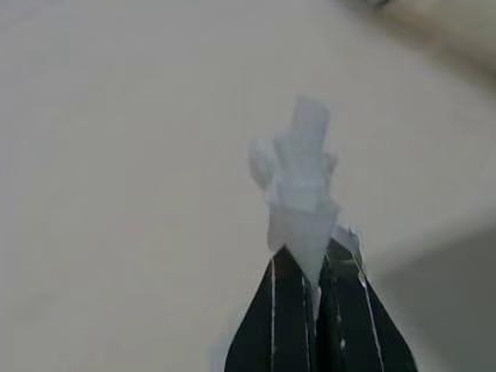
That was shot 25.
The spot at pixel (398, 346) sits 7.0 cm from the camera.
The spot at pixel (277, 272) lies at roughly 8.4 cm from the camera.
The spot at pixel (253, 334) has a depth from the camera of 7.4 cm.
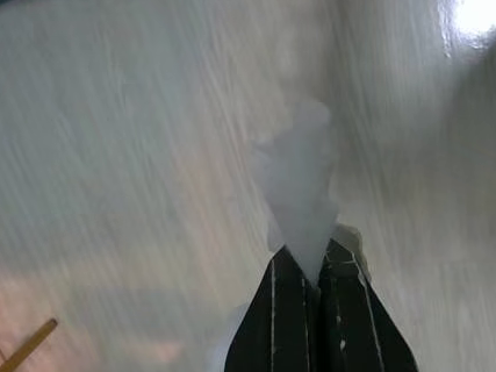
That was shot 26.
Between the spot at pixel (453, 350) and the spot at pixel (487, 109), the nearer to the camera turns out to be the spot at pixel (487, 109).
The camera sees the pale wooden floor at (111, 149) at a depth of 72.7 cm.
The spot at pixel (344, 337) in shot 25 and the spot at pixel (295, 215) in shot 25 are 3.2 cm apart.
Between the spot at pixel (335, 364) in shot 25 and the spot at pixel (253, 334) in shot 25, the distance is 1.3 cm.
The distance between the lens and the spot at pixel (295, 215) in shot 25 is 9.7 cm.
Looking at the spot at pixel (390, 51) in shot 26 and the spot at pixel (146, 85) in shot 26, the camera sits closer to the spot at pixel (390, 51) in shot 26.
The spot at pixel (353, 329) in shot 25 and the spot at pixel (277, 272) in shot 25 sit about 1.8 cm from each other.
